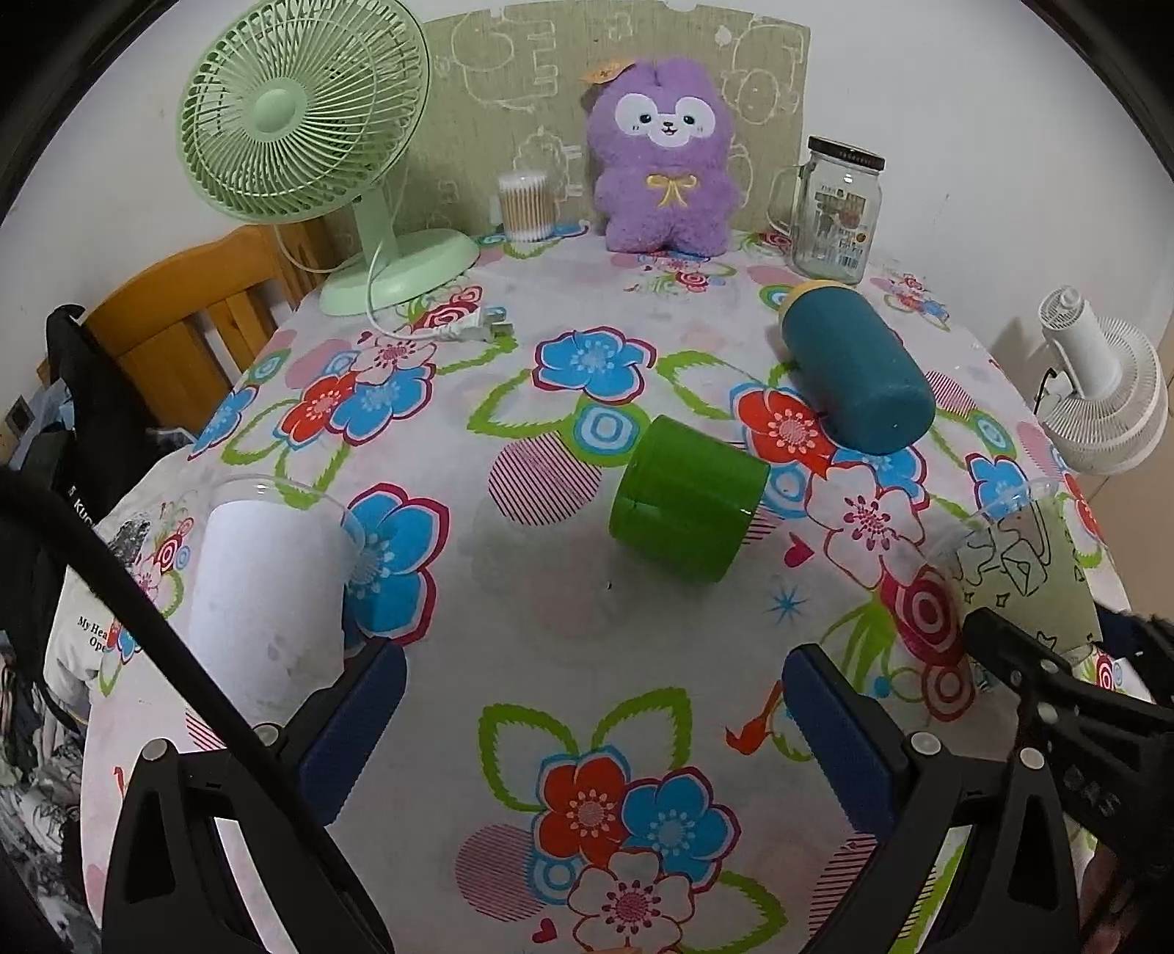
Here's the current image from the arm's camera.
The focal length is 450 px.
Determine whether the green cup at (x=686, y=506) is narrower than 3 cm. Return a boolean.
false
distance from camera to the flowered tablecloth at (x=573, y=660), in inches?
6.4 in
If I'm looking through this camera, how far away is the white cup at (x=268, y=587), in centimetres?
12.0 cm
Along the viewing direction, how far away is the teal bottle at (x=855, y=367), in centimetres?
19.3 cm
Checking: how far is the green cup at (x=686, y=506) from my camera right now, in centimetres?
14.9 cm
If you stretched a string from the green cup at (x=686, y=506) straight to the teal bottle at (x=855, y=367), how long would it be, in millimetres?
132 mm
